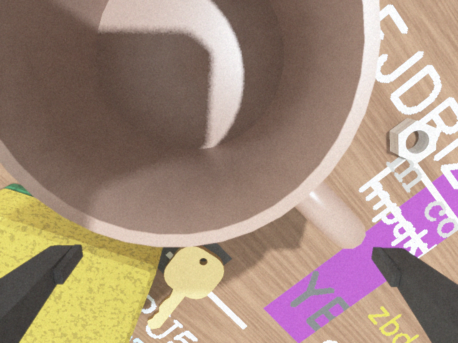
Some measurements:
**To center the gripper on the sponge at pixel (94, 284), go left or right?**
Left.

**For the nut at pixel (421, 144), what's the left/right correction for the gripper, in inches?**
3.3 inches right.

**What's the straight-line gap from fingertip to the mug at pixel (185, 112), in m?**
0.066 meters.

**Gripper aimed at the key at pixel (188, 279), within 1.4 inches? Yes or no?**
No.

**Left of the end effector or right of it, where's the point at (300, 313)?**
Right.

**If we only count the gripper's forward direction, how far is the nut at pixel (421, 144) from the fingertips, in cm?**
5.9 centimeters.

